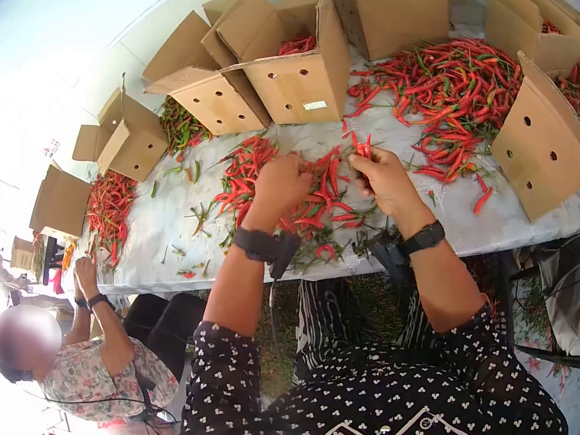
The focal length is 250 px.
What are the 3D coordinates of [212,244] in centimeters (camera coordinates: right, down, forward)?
(-15.2, 5.1, 46.6)

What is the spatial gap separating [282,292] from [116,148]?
2.891 ft

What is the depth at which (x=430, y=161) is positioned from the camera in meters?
0.368

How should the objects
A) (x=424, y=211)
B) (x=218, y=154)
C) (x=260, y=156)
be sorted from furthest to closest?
(x=218, y=154) > (x=260, y=156) > (x=424, y=211)

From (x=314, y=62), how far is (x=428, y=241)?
314 millimetres

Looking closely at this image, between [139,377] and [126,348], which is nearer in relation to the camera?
[126,348]

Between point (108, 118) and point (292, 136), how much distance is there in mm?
667

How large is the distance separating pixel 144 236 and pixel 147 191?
0.141 metres

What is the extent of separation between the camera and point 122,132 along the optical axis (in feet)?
1.571

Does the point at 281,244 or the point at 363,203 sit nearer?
the point at 281,244

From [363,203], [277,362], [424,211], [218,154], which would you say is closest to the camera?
[424,211]

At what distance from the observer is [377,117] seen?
0.447 m

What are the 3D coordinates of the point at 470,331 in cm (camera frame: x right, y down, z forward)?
(23.2, 13.9, 22.7)

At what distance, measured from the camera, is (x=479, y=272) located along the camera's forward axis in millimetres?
722

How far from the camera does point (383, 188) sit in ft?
0.982

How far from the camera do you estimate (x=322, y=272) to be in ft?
1.244

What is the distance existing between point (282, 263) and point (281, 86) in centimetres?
30.9

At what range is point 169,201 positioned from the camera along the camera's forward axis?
0.566 metres

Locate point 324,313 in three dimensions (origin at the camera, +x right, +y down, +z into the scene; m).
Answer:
(0.077, 0.213, 0.519)

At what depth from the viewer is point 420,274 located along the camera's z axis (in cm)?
29.1

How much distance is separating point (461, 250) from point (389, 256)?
12.7 cm

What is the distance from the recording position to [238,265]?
0.301 m
